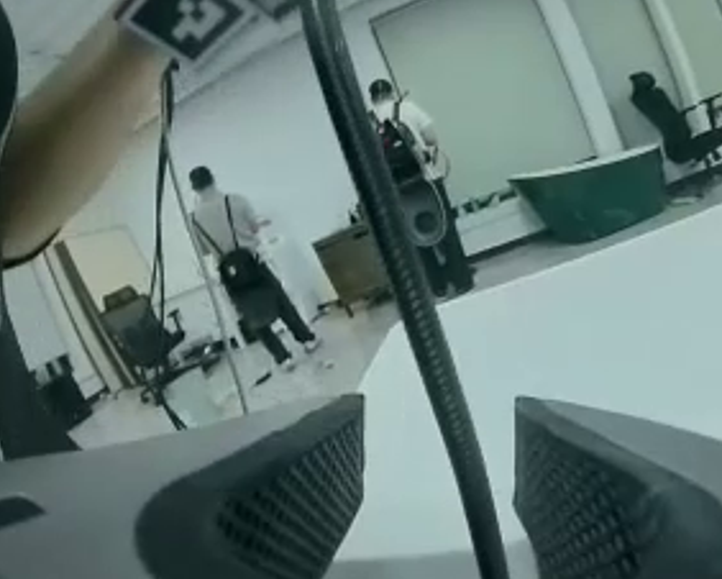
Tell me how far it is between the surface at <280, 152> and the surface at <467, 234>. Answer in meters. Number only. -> 2.0
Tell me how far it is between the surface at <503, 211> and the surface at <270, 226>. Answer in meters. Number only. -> 2.3
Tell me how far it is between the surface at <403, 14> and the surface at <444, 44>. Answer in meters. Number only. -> 0.5
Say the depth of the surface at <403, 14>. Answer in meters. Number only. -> 3.0
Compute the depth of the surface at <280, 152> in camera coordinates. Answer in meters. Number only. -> 3.7
